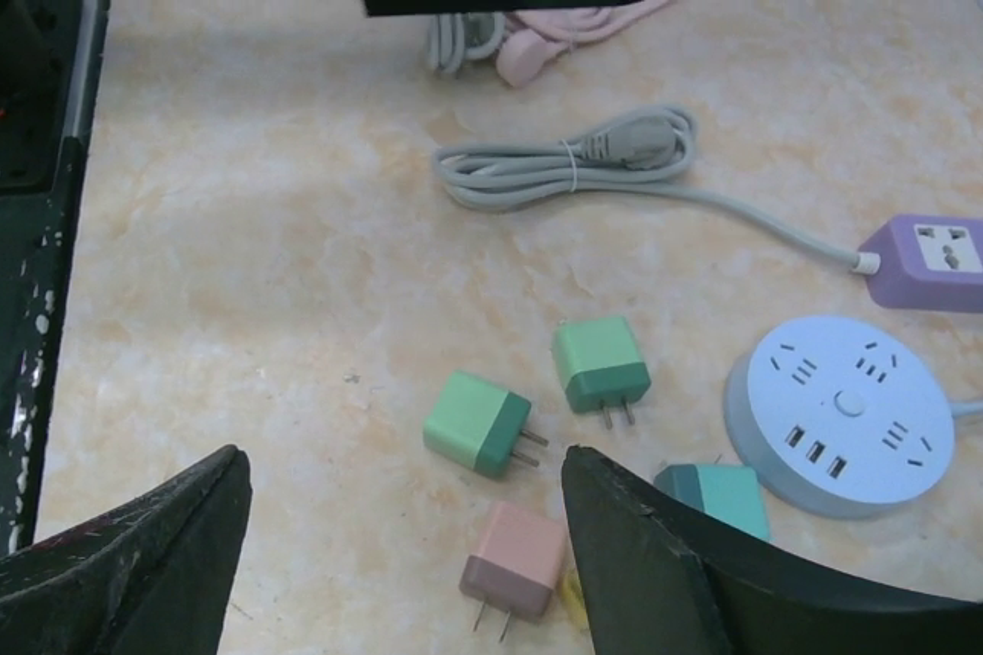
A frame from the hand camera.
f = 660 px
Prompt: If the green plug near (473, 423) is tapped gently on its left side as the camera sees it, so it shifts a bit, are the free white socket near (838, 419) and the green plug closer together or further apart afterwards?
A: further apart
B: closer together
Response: B: closer together

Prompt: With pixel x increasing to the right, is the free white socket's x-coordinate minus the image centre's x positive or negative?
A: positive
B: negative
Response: A: positive

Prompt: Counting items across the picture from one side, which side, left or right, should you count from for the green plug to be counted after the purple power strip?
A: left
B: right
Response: B: right

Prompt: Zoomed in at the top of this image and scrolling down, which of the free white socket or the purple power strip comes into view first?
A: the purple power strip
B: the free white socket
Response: A: the purple power strip

